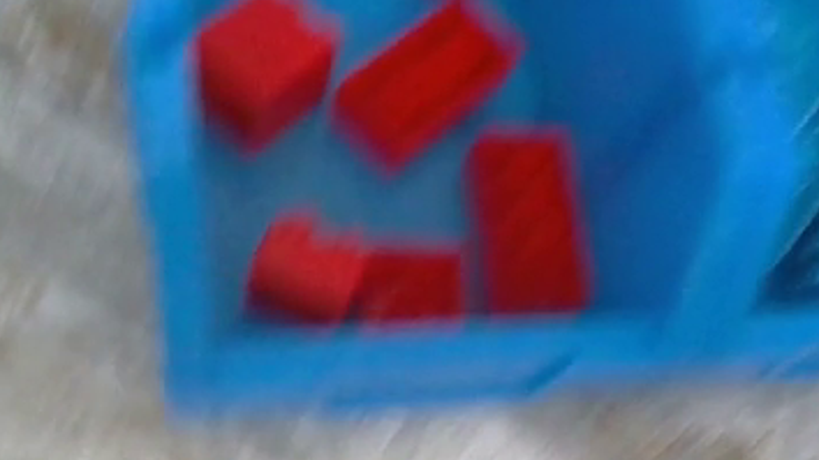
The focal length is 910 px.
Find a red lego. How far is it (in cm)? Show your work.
Location: (267, 52)
Endpoints: (204, 110), (319, 16)
Apparent size = √((319 - 204)² + (110 - 16)²) = 149 px
Real size ≈ 4.9 cm
Distance from the camera = focal length · real size / apparent size = 910 · 4.9 / 149 = 29.9 cm
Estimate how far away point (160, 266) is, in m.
0.20
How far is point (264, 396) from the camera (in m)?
0.24
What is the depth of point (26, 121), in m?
0.30
